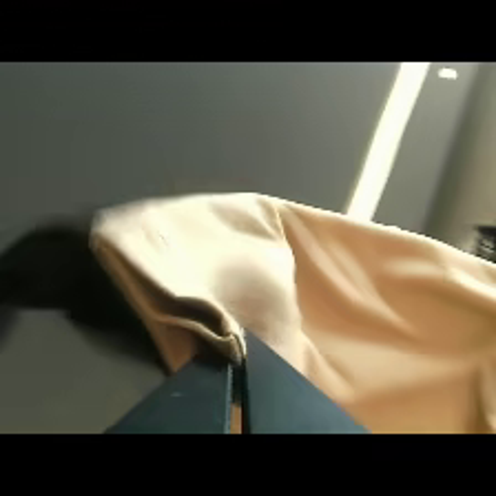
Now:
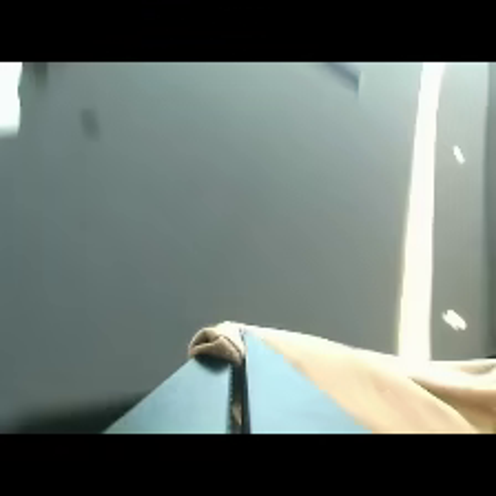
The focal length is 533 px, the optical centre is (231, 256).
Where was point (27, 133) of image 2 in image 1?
out of view
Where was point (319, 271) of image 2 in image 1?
[373, 94]
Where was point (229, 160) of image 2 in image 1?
out of view
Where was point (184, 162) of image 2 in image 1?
out of view
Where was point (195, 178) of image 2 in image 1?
out of view
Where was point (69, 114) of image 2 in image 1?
out of view
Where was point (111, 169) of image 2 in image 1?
out of view
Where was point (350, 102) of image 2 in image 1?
out of view
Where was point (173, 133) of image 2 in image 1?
out of view
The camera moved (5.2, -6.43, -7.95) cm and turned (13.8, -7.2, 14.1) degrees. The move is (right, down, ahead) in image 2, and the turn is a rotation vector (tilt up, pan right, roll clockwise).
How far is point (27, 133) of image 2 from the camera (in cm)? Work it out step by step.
Match in image 1: out of view, so can't triangulate
Depth ≈ 37.0 cm
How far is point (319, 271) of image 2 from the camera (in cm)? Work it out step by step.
Match in image 1: (373, 94)
Lens distortion: small
Corrected for the turn = (373, 94) rotated by (-13.8, 7.2, -14.1) degrees = (410, 186)
Disparity in x = 410 − 319 = 91 px
Pixels from centre = 410 − 231 = 179 px
Depth = (focal length × move right − pixels from centre × move ahead) / disparity = (533 × 5.2 − 179 × (-7.95)) / 91 = (2771.6 − (-1423.05)) / 91 = 4194.65 / 91 = 46.1 cm
